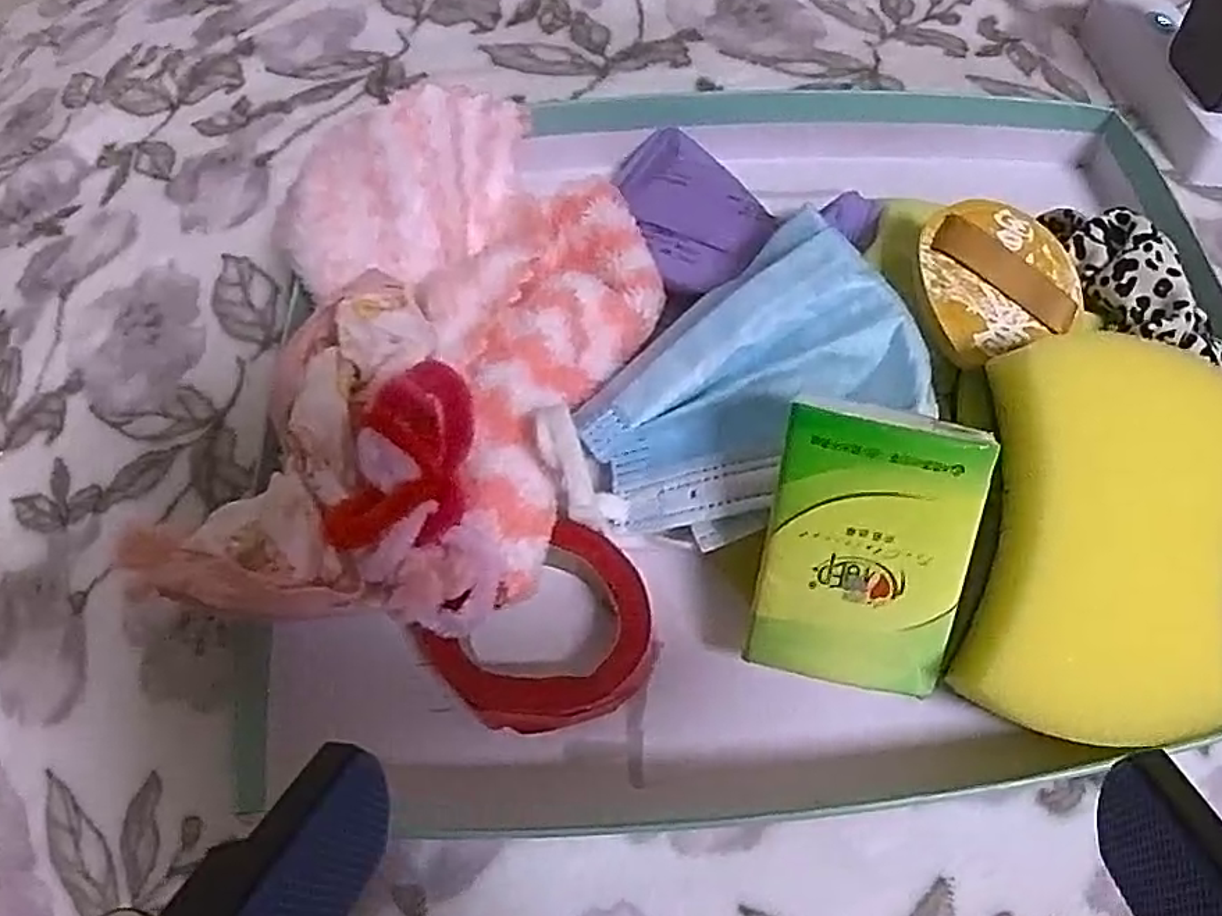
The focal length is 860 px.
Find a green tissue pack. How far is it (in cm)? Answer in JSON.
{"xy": [877, 495], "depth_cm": 18.6}
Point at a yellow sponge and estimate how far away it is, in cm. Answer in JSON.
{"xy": [1103, 634], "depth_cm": 18.4}
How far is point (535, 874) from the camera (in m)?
0.20
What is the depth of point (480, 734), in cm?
20.8
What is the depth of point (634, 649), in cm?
20.3
